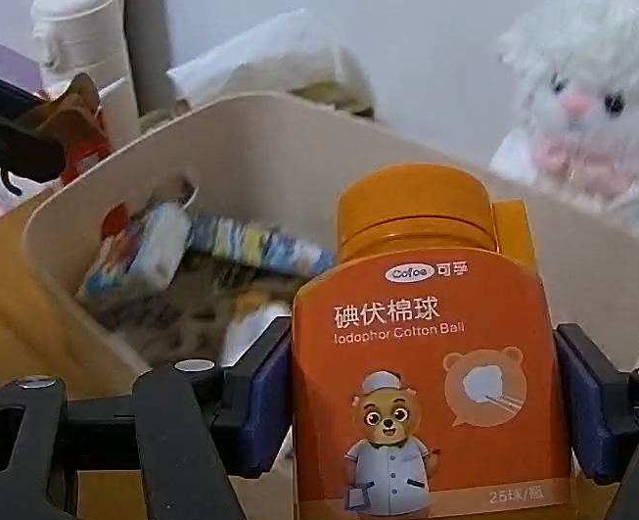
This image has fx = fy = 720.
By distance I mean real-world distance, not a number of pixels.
measured distance the spot at pixel (588, 122) to the spot at pixel (416, 505) = 10.8 in
viewer distance to the spot at pixel (589, 2) = 12.5 in
depth at the spot at pixel (205, 382) = 4.1 in
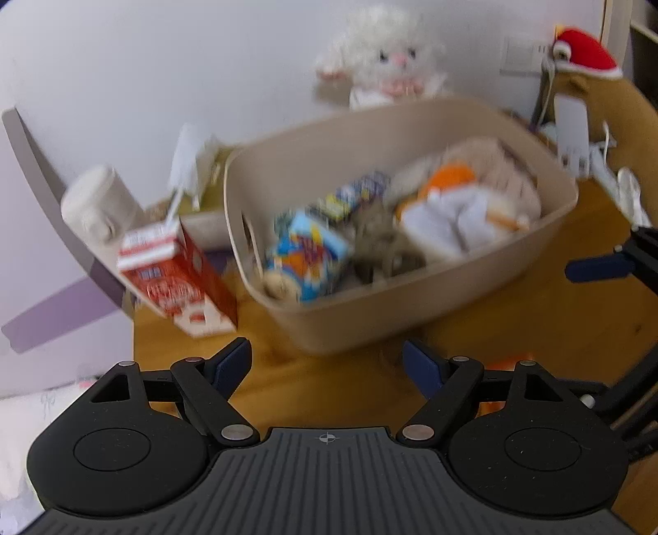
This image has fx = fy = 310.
measured distance the spot at pixel (229, 458) to the spot at pixel (275, 443) = 0.4 in
viewer distance to the spot at pixel (229, 458) = 2.0 in
depth at the spot at pixel (275, 443) = 2.2 in
